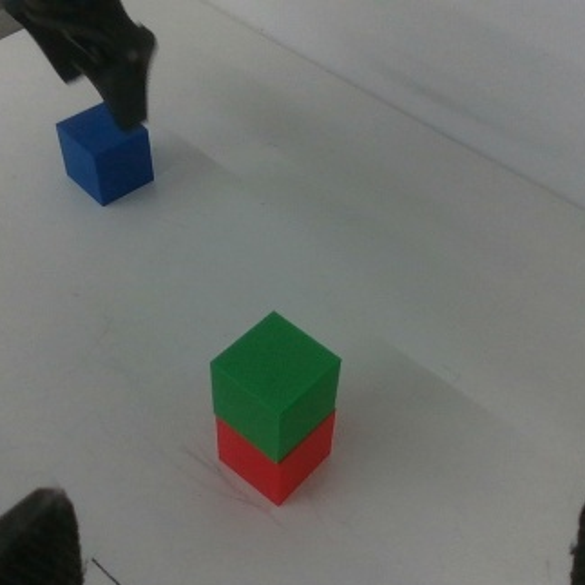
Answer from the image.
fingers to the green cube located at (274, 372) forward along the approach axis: 297 mm
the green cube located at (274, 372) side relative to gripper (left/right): left
